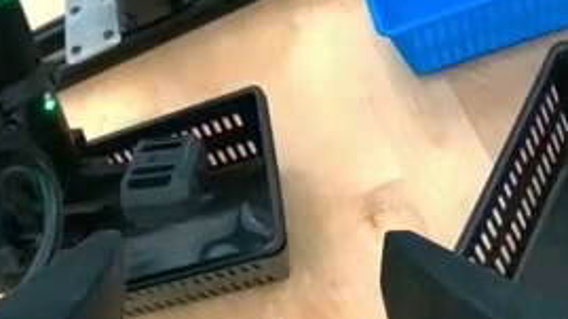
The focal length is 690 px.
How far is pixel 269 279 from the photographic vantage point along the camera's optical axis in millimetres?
396

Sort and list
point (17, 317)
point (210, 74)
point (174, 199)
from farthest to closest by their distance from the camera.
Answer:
point (210, 74), point (174, 199), point (17, 317)

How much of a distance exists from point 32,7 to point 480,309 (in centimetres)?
65.6

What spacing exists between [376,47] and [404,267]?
39.7cm

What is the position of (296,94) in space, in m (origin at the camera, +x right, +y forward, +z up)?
(0.007, 0.482, 0.046)

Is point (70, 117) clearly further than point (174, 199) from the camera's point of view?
Yes

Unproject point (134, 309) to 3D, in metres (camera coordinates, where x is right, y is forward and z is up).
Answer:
(-0.091, 0.406, -0.090)

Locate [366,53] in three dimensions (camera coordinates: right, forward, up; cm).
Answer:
(5.4, 48.2, 7.3)

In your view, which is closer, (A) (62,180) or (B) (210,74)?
(A) (62,180)

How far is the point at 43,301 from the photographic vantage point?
7.6 cm

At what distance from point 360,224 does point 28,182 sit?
19.7cm

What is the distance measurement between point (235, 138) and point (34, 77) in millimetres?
158

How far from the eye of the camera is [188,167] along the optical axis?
1.123 feet

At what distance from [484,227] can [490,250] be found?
0.045ft

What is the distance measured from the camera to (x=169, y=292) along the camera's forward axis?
385 millimetres

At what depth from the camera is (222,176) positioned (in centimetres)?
45.1

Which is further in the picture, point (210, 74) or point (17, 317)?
point (210, 74)

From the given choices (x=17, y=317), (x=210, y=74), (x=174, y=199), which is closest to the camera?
(x=17, y=317)

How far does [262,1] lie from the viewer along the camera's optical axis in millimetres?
552

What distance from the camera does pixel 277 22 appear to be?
53.1 centimetres

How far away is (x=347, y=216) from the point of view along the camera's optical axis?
0.414 m

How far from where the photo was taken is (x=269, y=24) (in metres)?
0.534

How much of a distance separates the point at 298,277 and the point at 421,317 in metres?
0.310
